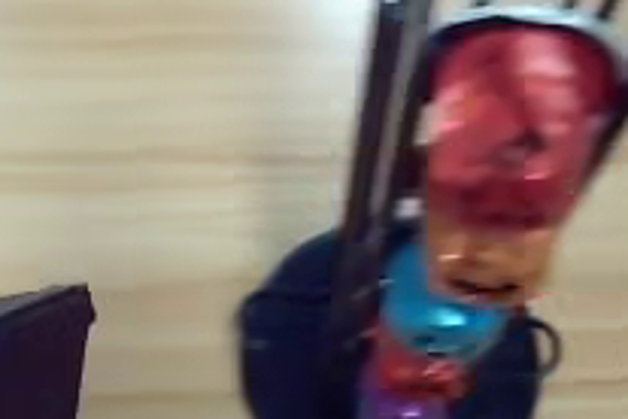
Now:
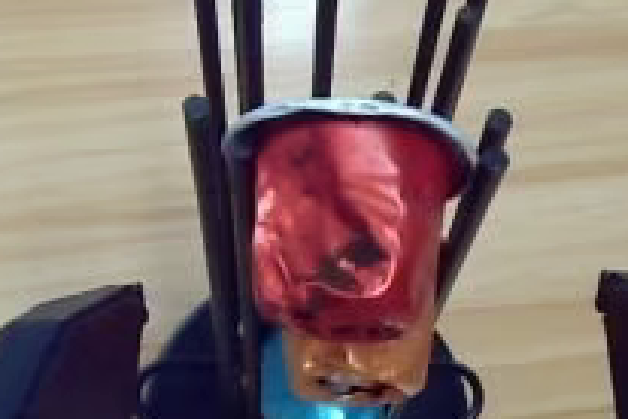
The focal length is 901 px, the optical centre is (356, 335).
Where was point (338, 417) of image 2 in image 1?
[457, 318]
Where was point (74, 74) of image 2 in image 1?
[203, 23]
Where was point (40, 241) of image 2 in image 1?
[162, 174]
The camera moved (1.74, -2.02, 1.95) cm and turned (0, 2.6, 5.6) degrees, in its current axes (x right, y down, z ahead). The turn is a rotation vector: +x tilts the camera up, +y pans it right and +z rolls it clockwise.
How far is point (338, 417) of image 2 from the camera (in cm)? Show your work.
Match in image 1: (457, 318)
Lens distortion: small
With the camera's turn undone = (457, 318) rotated by (0, -2.6, -5.6) degrees = (414, 310)
Disparity in y = 310 - 417 = -107 px
Pixels from centre = 310 - 335 = -25 px
Depth = (focal length * move down - pixels from centre * move ahead) / disparity = (901 * (-2.02) - (-25) * 1.95) / (-107) = (-1820.02 - (-48.75)) / (-107) = -1771.27 / (-107) = 16.6 cm
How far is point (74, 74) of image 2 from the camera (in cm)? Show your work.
Match in image 1: (203, 23)
Lens distortion: small
With the camera's turn undone = (203, 23) rotated by (0, -2.6, -5.6) degrees = (131, 39)
Disparity in x = 131 - 74 = 57 px
Pixels from centre = 131 - 356 = -225 px
Depth = (focal length * move right - pixels from centre * move ahead) / disparity = (901 * 1.74 - (-225) * 1.95) / 57 = (1567.74 - (-438.75)) / 57 = 2006.49 / 57 = 35.2 cm
